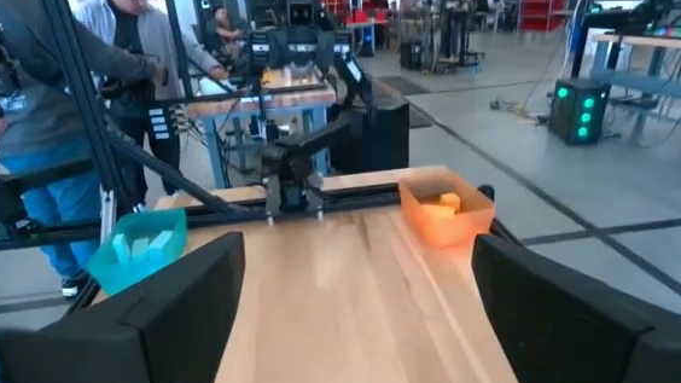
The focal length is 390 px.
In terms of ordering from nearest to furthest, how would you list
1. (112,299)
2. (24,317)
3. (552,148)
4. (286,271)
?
(112,299) < (286,271) < (24,317) < (552,148)

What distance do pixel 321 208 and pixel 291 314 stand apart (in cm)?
31.0

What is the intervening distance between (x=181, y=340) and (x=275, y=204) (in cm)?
78.4

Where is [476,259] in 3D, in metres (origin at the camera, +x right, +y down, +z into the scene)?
(0.037, 0.018, 0.107)

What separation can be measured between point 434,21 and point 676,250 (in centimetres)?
371.6

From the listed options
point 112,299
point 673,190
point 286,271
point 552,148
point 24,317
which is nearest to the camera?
point 112,299

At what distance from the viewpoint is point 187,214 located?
0.863 metres

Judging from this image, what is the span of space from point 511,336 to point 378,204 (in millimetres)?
773

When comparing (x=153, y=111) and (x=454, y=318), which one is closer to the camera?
(x=454, y=318)

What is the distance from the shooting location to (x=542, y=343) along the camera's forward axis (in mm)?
80

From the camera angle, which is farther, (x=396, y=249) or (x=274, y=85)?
(x=274, y=85)

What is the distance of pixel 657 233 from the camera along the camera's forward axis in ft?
6.495

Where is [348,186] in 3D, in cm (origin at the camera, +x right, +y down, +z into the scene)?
(1.8, -1.2, 95.7)

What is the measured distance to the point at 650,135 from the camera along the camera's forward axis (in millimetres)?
3096

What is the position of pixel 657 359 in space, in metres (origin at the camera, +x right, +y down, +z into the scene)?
(0.045, 0.024, 0.056)

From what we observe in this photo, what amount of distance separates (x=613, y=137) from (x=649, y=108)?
0.961 feet

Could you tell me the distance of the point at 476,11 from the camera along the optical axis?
4.895 meters

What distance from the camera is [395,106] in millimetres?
2689

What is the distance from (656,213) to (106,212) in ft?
8.411

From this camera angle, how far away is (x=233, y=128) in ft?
8.166

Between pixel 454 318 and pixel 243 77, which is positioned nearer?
pixel 454 318

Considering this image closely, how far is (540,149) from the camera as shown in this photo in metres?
2.991

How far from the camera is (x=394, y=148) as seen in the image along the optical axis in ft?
8.594
